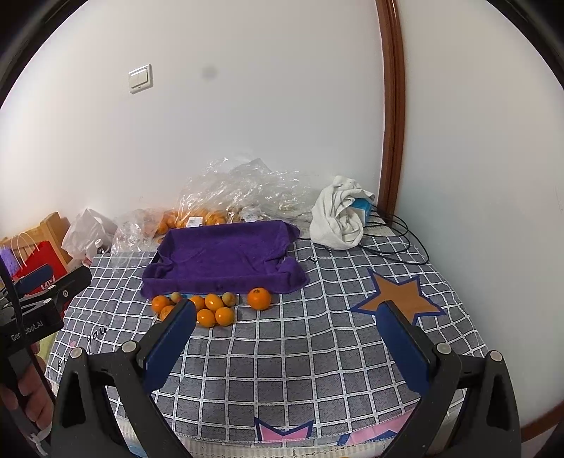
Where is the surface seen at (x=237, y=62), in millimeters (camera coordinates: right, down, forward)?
(-145, -521, 464)

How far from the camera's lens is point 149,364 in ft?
0.20

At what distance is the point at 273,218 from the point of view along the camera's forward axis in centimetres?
60.7

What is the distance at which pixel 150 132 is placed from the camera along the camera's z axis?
54.0cm

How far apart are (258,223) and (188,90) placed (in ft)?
1.55

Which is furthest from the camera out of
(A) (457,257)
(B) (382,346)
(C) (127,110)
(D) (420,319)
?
(C) (127,110)

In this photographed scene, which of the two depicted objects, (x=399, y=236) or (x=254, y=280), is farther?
(x=399, y=236)

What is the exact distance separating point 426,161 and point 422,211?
15.0 centimetres

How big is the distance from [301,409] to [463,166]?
56.5 centimetres

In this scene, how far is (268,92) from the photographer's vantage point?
20.94 inches

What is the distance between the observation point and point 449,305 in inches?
13.42

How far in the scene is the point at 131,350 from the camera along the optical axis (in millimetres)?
60

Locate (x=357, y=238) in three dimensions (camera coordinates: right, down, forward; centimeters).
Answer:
(17.2, -0.3, 50.9)

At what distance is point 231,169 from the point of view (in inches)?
25.30

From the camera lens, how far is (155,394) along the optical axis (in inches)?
9.04

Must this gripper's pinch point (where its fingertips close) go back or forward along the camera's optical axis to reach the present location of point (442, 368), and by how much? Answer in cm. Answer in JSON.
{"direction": "back", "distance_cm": 7.6}

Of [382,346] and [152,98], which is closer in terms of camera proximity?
[382,346]

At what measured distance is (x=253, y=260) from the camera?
0.49 meters

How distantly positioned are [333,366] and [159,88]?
83.0cm

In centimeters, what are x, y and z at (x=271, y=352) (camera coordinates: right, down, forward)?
(-2.4, 17.6, 30.8)

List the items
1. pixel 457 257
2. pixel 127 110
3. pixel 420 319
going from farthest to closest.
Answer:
1. pixel 127 110
2. pixel 457 257
3. pixel 420 319

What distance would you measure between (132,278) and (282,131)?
0.59 m

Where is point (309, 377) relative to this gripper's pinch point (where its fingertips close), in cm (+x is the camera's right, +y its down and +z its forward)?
(3.3, 16.4, 14.1)

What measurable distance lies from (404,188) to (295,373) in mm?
636

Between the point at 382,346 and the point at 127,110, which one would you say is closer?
the point at 382,346

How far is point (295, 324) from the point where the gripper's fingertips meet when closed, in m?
0.25

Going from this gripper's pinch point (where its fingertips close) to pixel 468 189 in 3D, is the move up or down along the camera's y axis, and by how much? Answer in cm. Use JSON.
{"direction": "up", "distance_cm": 15.0}
